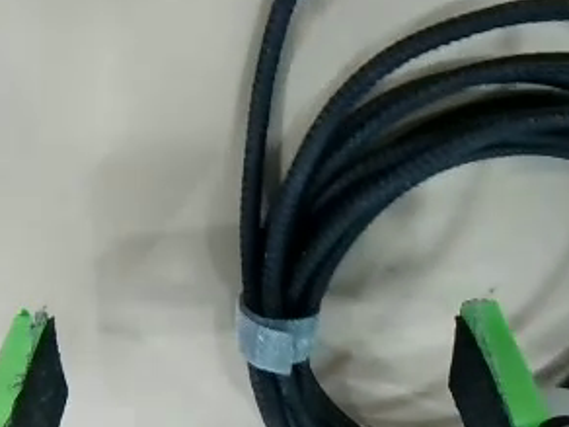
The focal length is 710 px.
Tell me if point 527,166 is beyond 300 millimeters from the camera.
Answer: no
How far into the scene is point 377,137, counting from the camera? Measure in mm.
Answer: Estimated at 146 millimeters.
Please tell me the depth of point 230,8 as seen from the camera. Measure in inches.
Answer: Approximately 5.5 inches.
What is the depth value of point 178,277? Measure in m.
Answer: Close to 0.165 meters.
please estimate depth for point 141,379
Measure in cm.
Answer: I'd say 17.6 centimeters.
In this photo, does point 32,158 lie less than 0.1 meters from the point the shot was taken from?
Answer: no
